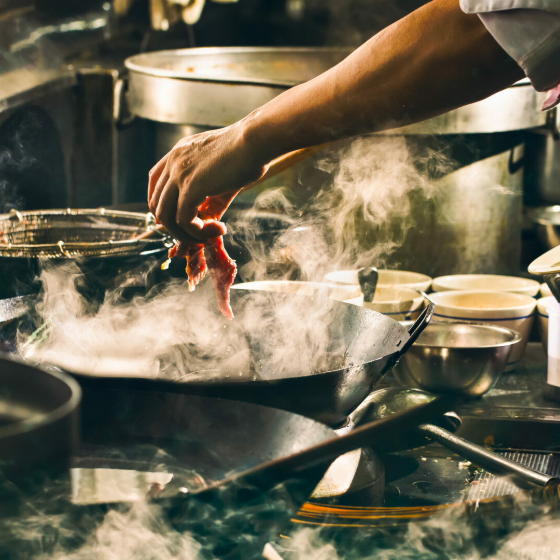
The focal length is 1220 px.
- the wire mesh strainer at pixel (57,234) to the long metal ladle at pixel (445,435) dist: 0.59 m
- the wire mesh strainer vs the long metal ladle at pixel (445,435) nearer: the long metal ladle
